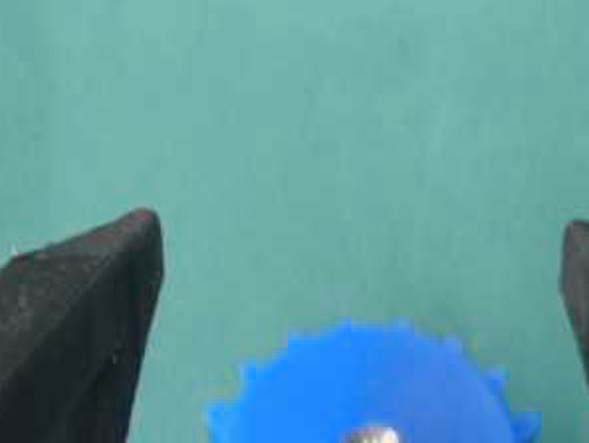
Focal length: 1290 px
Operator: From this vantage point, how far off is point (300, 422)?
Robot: Approx. 208 mm
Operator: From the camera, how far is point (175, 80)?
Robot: Approx. 294 mm
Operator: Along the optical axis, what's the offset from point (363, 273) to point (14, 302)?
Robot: Approx. -148 mm
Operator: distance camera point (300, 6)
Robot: Approx. 302 mm
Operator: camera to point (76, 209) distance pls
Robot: Approx. 279 mm
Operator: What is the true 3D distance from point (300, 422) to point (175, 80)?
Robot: Approx. 111 mm
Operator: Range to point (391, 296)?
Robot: Approx. 265 mm
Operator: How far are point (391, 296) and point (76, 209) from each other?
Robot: Approx. 70 mm
